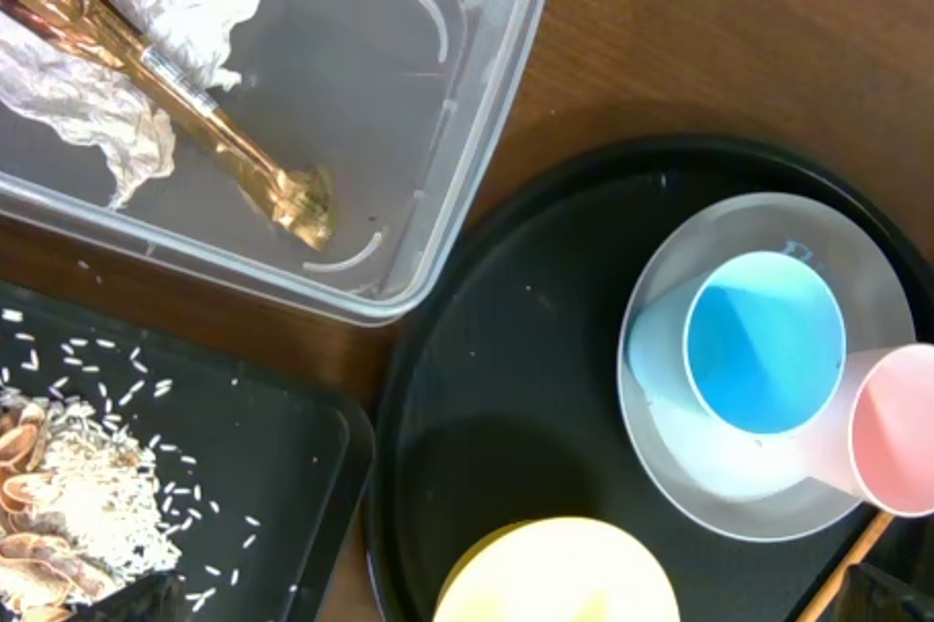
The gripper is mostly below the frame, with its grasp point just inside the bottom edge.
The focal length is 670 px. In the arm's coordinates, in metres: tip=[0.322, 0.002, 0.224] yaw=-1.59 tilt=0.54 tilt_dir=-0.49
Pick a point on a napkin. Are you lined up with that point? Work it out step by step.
Napkin: at (66, 82)
Where the gripper would land: (388, 447)
Error right in the image ≈ -0.135 m
Error up in the image ≈ 0.152 m
Image right, in the arm's axes = (cos(yaw), sin(yaw)) = (cos(-1.59), sin(-1.59)) = (-0.019, -1.000)
Image up, in the arm's axes = (-sin(yaw), cos(yaw)) = (1.000, -0.019)
Move = error right · image right + error up · image up = -0.135 · (-0.019, -1.000) + 0.152 · (1.000, -0.019) = (0.155, 0.132) m
New position = tip + move = (0.322, 0.002) + (0.155, 0.132) = (0.477, 0.134) m
Distance to move = √(0.155² + 0.132²) = 0.204 m
Lined up (within 0.02 m)? 0.204 ≥ 0.02, so no
